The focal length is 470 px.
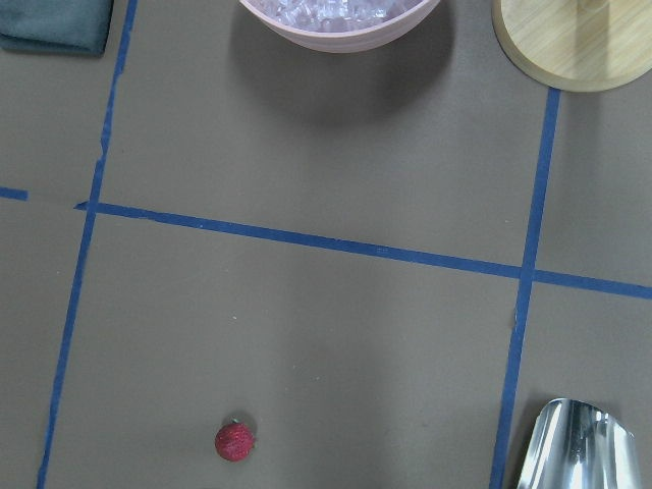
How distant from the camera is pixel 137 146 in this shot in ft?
1.463

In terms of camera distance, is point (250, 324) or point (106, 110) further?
point (106, 110)

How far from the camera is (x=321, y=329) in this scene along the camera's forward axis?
0.408 m

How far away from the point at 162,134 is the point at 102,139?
6.2 centimetres

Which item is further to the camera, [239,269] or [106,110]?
[106,110]

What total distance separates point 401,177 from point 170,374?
27.1 cm

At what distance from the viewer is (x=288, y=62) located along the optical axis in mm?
428

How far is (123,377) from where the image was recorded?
433 mm

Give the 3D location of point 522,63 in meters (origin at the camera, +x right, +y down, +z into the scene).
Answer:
(0.162, -0.149, 0.392)

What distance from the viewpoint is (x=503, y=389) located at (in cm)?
38.2

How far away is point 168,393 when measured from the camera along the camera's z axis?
42.5 centimetres

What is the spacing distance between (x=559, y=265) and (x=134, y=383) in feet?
1.260

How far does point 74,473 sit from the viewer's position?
434 millimetres

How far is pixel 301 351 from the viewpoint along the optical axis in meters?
0.410

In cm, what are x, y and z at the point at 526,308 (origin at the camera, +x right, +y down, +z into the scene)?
(16.2, 5.3, 38.4)

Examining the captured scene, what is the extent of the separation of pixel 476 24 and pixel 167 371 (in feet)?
1.342

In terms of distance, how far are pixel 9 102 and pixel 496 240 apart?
48.7 centimetres

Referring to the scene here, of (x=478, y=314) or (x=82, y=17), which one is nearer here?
(x=478, y=314)

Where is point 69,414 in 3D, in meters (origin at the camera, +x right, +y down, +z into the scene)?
(-0.240, 0.160, 0.438)

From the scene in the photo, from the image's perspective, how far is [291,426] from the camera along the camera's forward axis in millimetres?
407

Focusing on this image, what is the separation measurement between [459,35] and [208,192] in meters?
0.261
